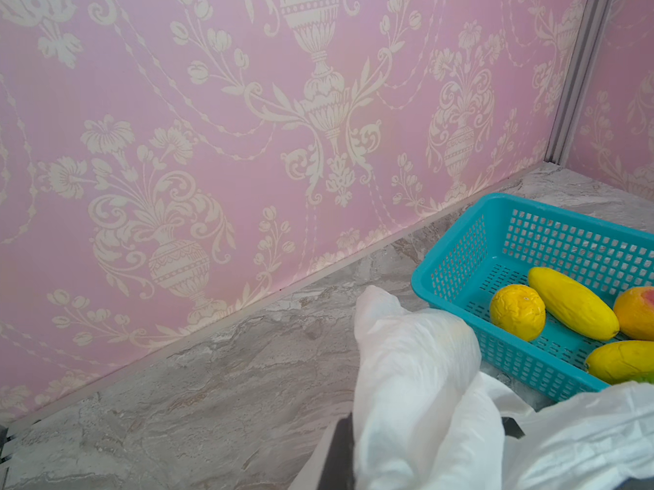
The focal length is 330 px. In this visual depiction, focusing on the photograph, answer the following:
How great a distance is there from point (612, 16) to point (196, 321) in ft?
3.270

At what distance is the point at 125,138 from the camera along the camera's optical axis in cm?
42.4

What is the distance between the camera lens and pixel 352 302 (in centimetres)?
56.9

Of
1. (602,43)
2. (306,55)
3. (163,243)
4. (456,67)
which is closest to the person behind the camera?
(306,55)

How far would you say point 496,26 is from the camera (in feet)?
1.887

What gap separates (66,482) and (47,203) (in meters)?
0.322

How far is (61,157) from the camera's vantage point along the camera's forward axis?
0.408 metres

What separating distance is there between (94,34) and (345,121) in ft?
1.055

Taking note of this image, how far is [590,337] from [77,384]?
776 millimetres

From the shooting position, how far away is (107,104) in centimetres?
40.2

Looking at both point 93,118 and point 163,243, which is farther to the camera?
point 163,243

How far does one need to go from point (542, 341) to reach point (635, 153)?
1.787 ft

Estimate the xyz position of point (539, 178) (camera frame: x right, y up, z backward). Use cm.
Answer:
(51.8, 15.2, -75.2)

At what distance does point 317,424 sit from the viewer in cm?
42.3

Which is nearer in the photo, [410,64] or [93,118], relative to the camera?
[93,118]

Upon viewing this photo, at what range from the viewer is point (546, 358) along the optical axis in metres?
0.333

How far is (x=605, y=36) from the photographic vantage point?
2.131ft

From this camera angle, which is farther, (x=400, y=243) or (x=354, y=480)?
(x=400, y=243)

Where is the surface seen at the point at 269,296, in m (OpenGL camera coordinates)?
(-0.102, -0.089, -0.616)

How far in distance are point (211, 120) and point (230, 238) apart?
0.173m

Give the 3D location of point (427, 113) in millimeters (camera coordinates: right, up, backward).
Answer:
(192, 232, -601)

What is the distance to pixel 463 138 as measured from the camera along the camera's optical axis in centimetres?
67.3

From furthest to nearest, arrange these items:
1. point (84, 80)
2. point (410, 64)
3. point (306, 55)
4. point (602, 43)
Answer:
point (602, 43) > point (410, 64) > point (306, 55) > point (84, 80)
